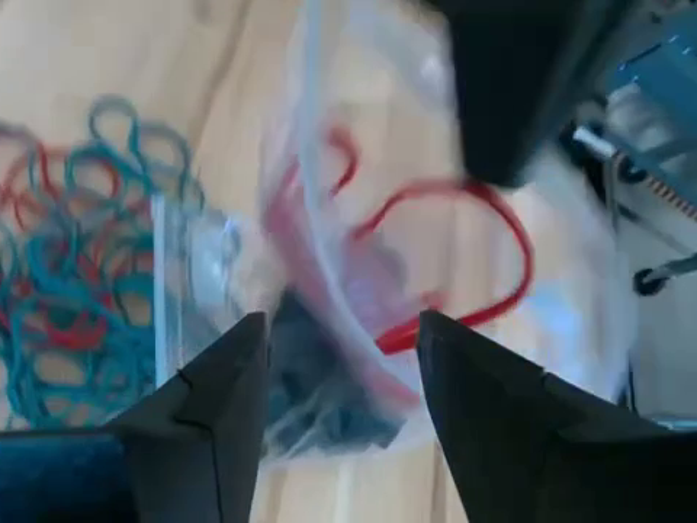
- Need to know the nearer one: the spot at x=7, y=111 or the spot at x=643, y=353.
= spot at x=7, y=111
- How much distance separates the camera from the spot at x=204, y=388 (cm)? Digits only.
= 6.7
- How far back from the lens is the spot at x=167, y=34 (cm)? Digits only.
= 29.6
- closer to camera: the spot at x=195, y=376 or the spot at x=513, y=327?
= spot at x=195, y=376
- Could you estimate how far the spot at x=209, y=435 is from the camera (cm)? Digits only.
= 5.9
